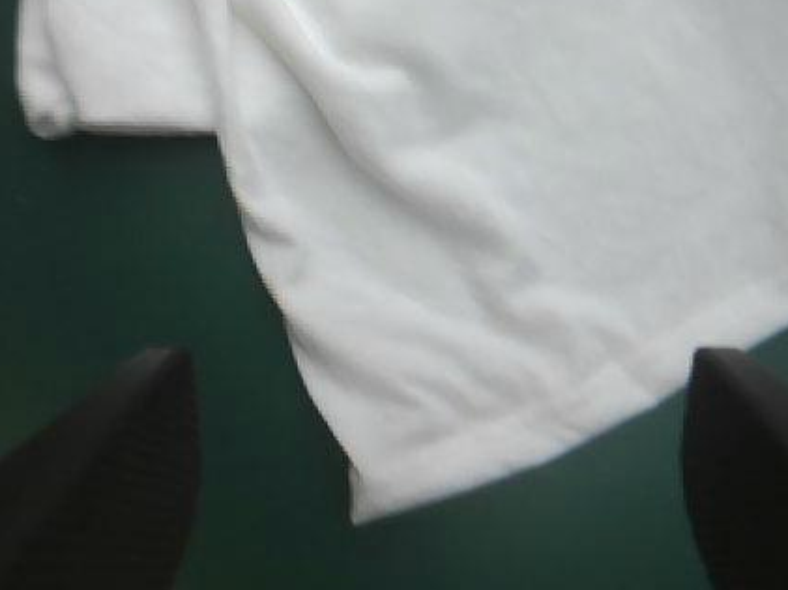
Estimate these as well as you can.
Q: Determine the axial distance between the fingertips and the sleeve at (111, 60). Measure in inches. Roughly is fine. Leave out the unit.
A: 8
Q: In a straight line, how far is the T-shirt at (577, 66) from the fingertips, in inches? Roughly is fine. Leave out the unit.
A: 9
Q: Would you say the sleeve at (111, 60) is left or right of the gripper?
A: left
